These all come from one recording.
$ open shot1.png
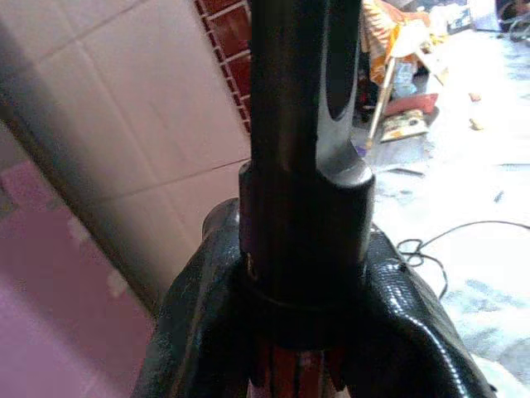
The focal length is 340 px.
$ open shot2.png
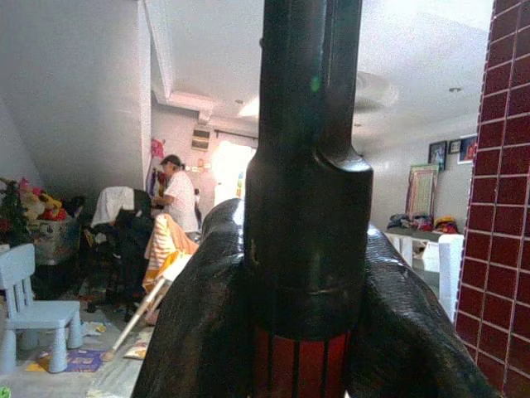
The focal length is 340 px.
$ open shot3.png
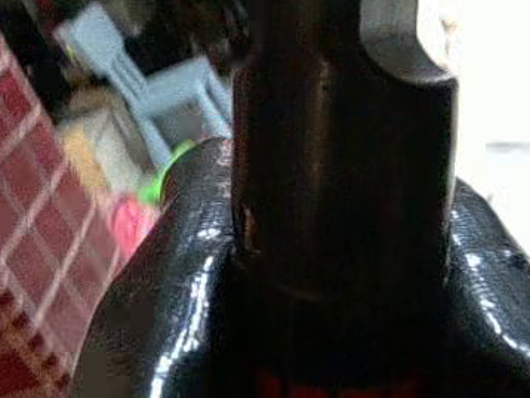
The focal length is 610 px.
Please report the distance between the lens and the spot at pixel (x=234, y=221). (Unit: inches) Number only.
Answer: 2.5
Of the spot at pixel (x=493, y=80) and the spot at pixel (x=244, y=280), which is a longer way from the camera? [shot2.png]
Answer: spot at pixel (x=493, y=80)
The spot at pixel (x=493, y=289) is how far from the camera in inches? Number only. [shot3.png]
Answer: 2.4
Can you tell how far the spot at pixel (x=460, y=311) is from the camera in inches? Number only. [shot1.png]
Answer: 38.1
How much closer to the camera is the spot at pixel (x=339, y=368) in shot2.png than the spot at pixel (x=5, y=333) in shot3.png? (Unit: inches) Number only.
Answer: 14.5
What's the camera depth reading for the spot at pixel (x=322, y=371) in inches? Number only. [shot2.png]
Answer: 2.5
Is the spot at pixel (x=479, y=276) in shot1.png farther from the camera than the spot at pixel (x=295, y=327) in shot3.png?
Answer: yes
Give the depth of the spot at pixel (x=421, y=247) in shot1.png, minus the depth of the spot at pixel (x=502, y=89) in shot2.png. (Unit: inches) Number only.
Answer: 25.4
